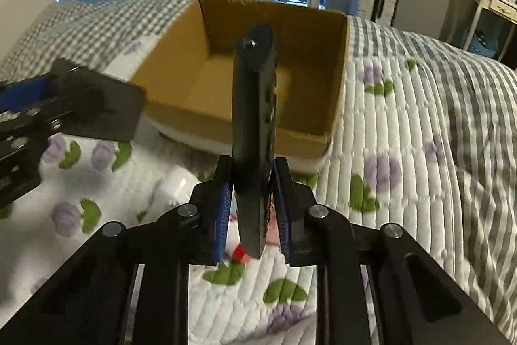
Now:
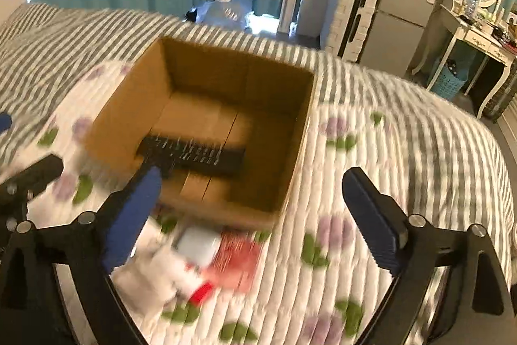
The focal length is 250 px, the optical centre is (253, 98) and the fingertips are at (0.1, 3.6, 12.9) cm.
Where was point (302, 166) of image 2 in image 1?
[344, 111]
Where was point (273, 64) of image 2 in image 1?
[307, 12]
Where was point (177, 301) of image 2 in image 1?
[219, 261]
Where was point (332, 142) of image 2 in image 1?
[370, 89]
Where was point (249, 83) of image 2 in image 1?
[285, 38]
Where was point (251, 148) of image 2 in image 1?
[292, 101]
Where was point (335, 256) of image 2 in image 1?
[384, 197]
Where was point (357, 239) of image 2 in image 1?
[404, 179]
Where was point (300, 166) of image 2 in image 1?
[341, 111]
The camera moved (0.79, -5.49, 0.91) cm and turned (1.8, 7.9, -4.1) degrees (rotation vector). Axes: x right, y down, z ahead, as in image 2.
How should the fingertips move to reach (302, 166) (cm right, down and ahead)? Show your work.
In image 1: (344, 111)
Lens distortion: small
Corrected for the turn = (344, 111) rotated by (-1.8, -7.9, 4.1) degrees = (305, 123)
Disparity in y = 123 - 166 = -43 px
Pixels from centre = 123 - 98 = 25 px
Depth = (focal length × move down - pixels from centre × move ahead) / disparity = (250 × (-5.49) - 25 × 0.91) / (-43) = (-1372.5 - 22.75) / (-43) = -1395.25 / (-43) = 32.4 cm
Right of the camera ≈ 6.7 cm
Down from the camera ≈ 9.2 cm
Offset = (right, down, depth) - fingertips = (6.7, 9.2, 32.4) - (0.1, 3.6, 12.9) = (6.6, 5.6, 19.5) cm
Would the fingertips close on that exact spot? no
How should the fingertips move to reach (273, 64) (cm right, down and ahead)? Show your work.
In image 1: (307, 12)
Lens distortion: too large to triangulate
Estimated depth ≈ 30.7 cm
Right of the camera = (x - centre x) × depth / focal length = (273 - 253) × 30.7 / 250 = 2.5 cm
Down from the camera = (y - centre y) × depth / focal length = (64 - 98) × 30.7 / 250 = -4.2 cm
Offset = (right, down, depth) - fingertips = (2.5, -4.2, 30.7) - (0.1, 3.6, 12.9) = (2.4, -7.8, 17.8) cm
Would the fingertips close on that exact spot? no
